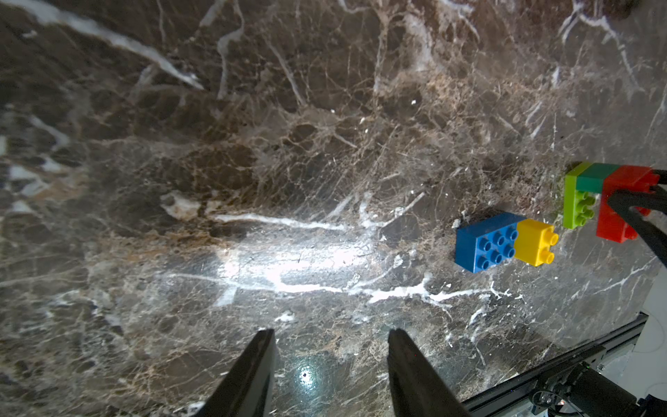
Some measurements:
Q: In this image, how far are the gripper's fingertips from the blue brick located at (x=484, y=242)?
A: Roughly 0.155 m.
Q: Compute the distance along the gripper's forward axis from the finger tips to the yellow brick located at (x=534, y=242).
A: Roughly 0.097 m.
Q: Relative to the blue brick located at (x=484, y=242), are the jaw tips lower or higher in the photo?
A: Lower.
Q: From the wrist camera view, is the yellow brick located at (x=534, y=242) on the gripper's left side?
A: No.
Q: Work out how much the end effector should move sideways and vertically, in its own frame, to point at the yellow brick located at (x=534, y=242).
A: Right: 0.168 m; down: 0.021 m.
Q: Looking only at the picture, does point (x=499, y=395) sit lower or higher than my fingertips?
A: Lower.
